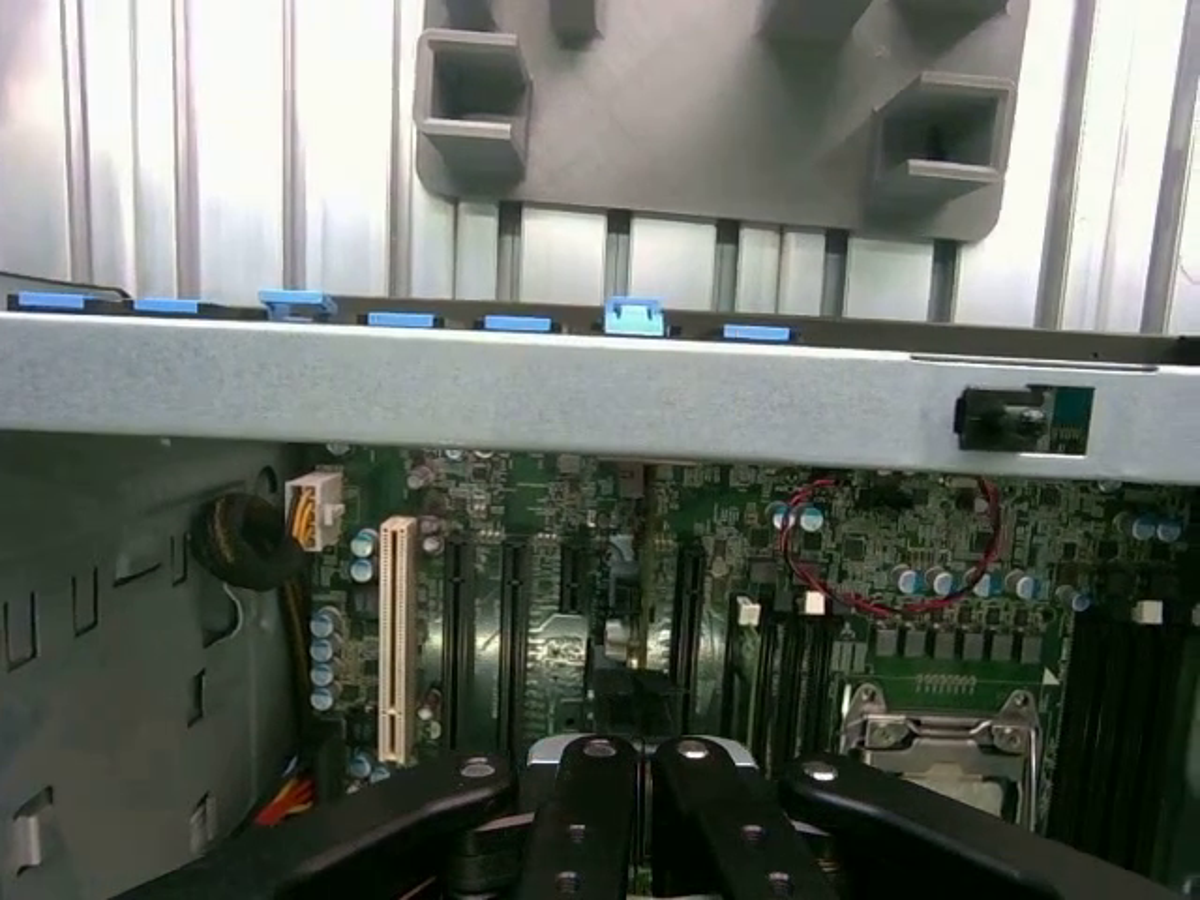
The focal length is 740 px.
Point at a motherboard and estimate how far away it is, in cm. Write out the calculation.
Position in the image: (510, 599)
Edge pixels: (314, 615), (1069, 655)
Size in the image = sqrt((1069 - 314)^2 + (655 - 615)^2) = 756 px
True size ≈ 27.2 cm
Depth = focal length * true size / size in the image = 740 * 27.2 / 756 = 26.6 cm
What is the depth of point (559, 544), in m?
0.263
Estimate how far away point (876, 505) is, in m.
0.258
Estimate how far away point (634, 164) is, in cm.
26.3
